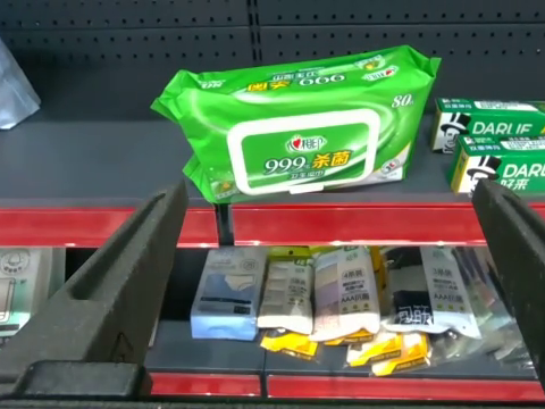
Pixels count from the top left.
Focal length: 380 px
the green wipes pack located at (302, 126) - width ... 11cm.
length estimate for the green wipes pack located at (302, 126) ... 19cm.
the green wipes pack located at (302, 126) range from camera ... 29cm.
